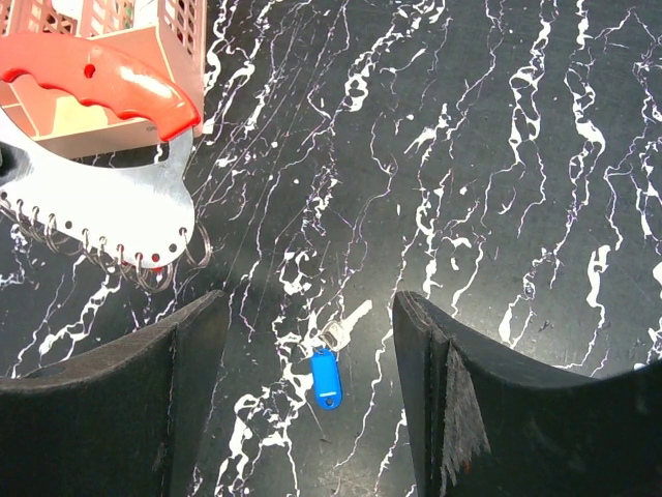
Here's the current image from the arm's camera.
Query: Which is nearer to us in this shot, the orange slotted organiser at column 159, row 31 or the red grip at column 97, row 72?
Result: Should be the red grip.
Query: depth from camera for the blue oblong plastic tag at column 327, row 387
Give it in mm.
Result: 333 millimeters from the camera.
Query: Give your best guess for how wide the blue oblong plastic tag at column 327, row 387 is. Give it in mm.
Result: Somewhere near 22 millimeters.
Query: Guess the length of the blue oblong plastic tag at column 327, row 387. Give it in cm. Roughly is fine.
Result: Approximately 5 centimeters.
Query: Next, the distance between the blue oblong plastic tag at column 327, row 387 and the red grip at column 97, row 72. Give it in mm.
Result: approx 265 millimeters
